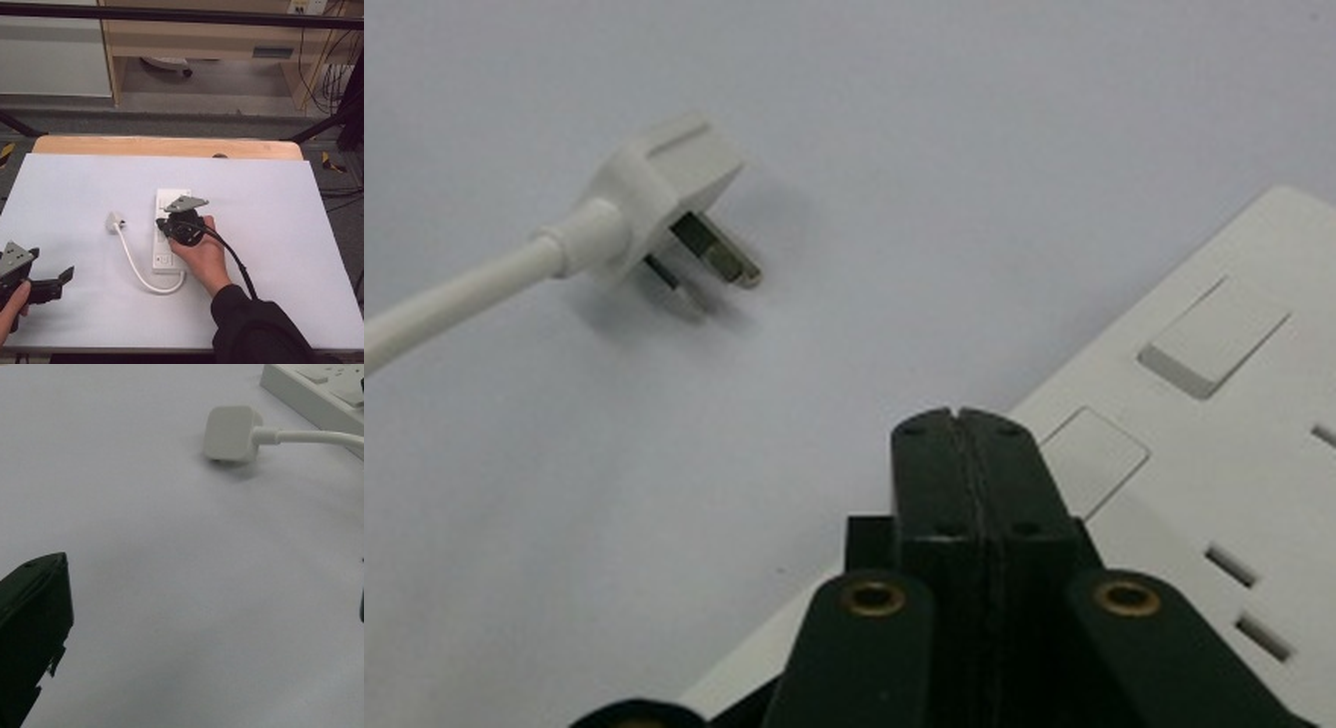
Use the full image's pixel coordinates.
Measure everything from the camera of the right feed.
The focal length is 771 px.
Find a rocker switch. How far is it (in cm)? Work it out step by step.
Location: (1086, 464)
Opposite edges: (1058, 430), (1115, 486)
Apparent span = sqrt((1115 - 1058)**2 + (486 - 430)**2) = 80 px
Physical span ~ 1.3 cm
Distance from the camera = focal length * physical span / apparent span = 771 * 1.3 / 80 = 12.5 cm
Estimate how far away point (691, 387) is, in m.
0.168
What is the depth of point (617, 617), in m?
0.137
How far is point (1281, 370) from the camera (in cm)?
13.2
